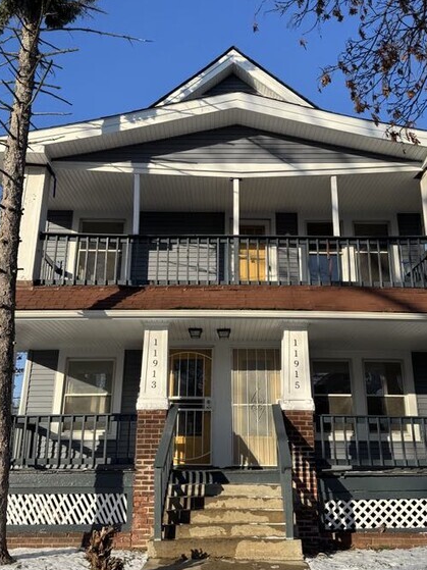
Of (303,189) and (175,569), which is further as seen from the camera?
(303,189)

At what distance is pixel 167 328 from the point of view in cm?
1053

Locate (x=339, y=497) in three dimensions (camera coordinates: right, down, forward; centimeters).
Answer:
(189, 316, 984)

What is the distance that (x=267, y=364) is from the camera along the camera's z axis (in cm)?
1236

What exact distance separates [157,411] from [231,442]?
240 cm

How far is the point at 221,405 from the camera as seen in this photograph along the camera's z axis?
1203 cm

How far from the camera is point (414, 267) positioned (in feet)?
39.5

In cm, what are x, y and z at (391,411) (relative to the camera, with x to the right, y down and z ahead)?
(338, 238, 1235)

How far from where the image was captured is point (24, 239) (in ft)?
37.0

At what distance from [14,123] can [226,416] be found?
627 cm

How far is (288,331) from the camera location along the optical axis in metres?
10.5

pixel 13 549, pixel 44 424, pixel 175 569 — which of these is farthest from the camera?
pixel 44 424

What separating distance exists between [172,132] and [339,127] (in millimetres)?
3183

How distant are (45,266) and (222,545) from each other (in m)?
6.11

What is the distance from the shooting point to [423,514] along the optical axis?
9912mm

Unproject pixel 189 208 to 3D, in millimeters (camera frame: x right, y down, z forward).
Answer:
(-513, -1610, 13508)

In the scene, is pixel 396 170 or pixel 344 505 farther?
pixel 396 170

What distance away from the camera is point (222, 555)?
838 cm

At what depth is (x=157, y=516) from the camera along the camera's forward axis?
866 centimetres

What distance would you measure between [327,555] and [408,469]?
2345mm

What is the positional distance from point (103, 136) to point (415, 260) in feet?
21.2

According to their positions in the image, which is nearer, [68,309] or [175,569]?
[175,569]

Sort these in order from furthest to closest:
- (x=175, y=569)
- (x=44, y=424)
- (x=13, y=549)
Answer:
(x=44, y=424) > (x=13, y=549) > (x=175, y=569)
